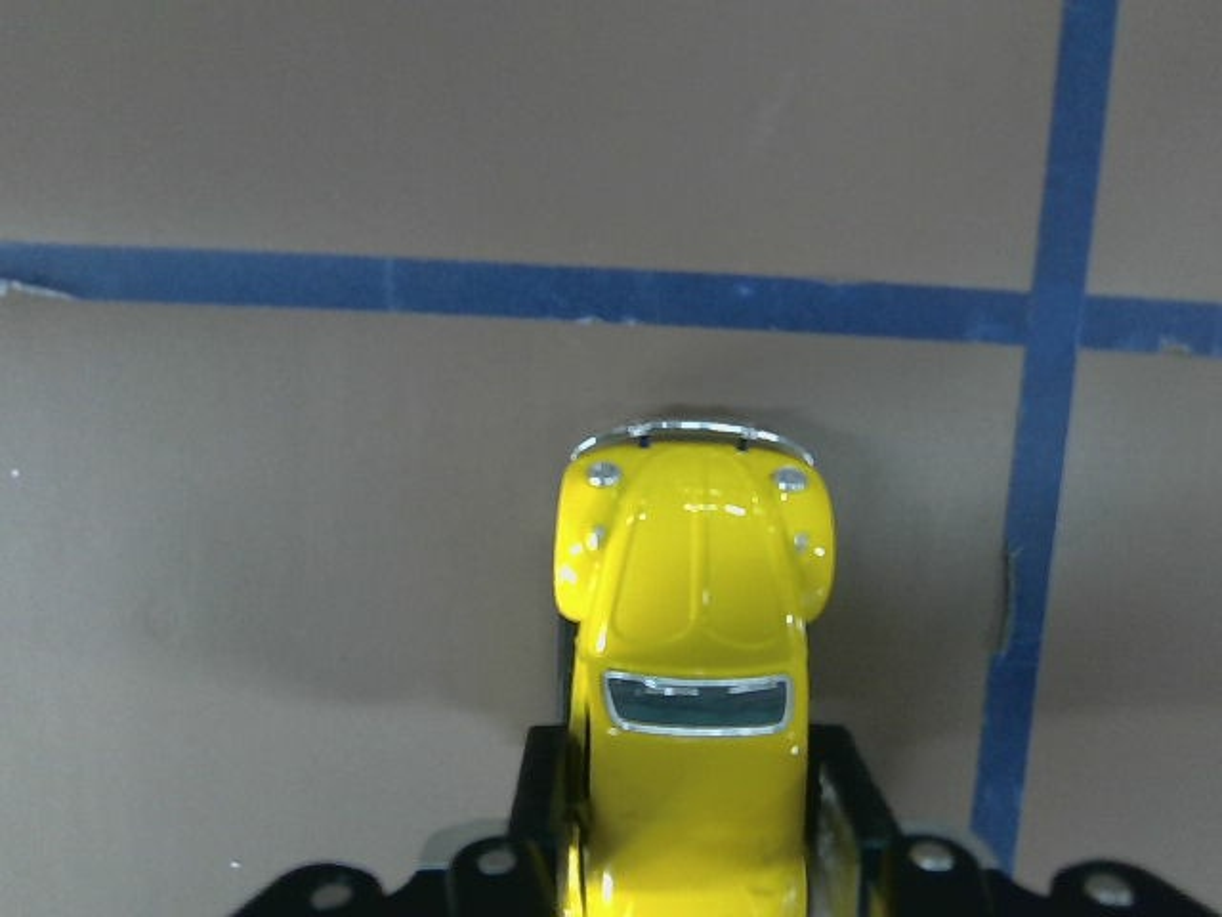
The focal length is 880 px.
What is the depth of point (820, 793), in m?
0.14
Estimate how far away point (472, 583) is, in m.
0.17
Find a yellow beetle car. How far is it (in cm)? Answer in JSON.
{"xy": [694, 524], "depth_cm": 13.9}
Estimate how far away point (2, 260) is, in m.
0.16
